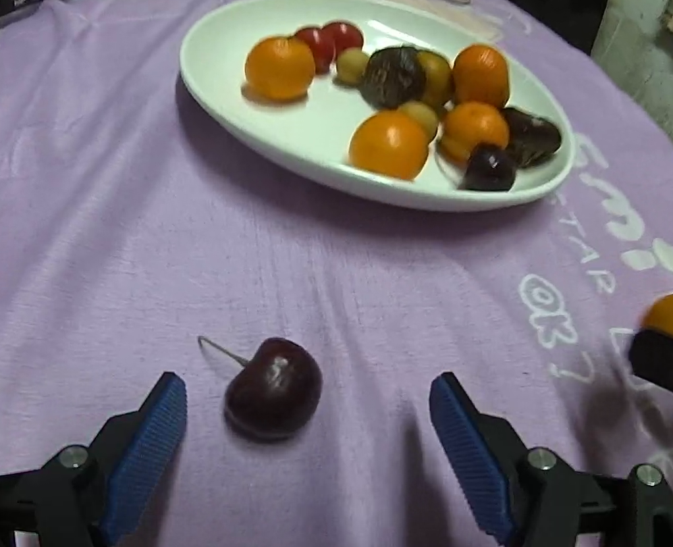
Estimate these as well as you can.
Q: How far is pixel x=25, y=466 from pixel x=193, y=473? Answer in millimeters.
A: 59 millimetres
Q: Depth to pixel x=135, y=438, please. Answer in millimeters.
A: 77 millimetres
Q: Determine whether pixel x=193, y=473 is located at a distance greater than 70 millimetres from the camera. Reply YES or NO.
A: YES
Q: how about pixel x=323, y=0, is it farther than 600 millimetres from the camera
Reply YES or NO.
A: NO
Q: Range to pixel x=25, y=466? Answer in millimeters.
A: 92 millimetres
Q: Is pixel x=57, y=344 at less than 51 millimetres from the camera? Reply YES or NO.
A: NO
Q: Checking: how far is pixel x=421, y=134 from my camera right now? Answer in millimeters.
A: 177 millimetres
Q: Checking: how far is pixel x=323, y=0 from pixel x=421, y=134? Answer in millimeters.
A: 205 millimetres
